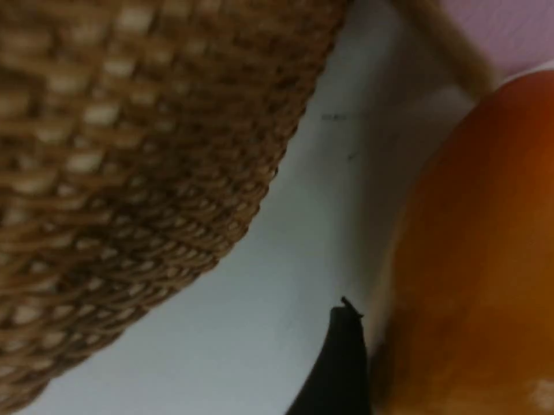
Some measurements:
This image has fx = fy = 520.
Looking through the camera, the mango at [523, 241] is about 0.093 meters away.
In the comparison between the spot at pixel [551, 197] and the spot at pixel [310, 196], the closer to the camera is the spot at pixel [551, 197].
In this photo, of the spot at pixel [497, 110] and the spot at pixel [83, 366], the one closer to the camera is the spot at pixel [497, 110].
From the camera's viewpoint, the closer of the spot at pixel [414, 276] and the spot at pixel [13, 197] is the spot at pixel [13, 197].
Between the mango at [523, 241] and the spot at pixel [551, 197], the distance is 0.009 meters.
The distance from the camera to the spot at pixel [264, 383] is 0.196 meters.
